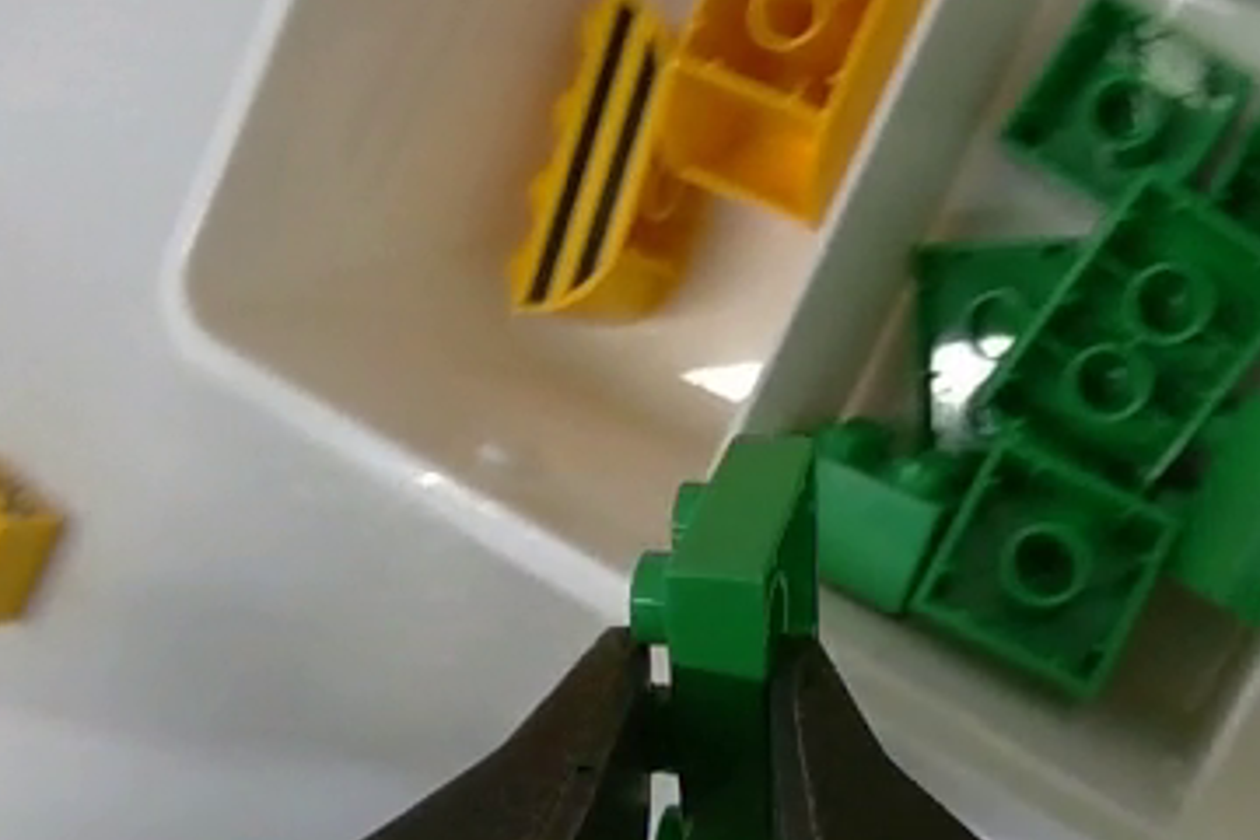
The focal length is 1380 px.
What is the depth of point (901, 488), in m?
0.23
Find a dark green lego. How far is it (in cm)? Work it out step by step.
Position in the image: (1135, 99)
Edges: (1077, 187), (1180, 33)
Apparent size = sqrt((1180 - 1077)^2 + (187 - 33)^2) = 185 px
Real size: about 3.1 cm
Distance from the camera = focal length * real size / apparent size = 1380 * 3.1 / 185 = 23.1 cm
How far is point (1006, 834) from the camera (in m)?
0.18
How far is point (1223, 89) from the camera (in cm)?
22.6
